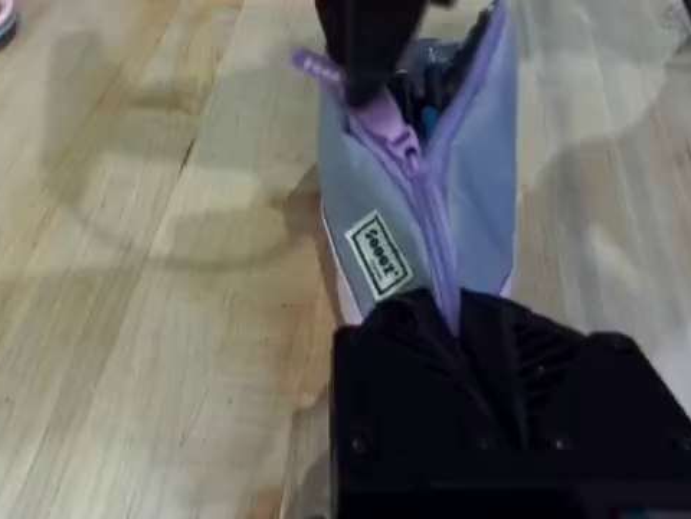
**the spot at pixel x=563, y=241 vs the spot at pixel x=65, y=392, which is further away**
The spot at pixel x=563, y=241

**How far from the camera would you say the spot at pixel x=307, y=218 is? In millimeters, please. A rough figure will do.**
Approximately 303 millimeters

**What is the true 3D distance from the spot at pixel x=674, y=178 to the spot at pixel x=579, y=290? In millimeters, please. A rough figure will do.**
Approximately 131 millimeters

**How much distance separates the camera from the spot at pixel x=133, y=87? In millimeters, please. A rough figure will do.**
Approximately 338 millimeters

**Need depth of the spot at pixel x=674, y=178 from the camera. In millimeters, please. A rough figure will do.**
Approximately 365 millimeters

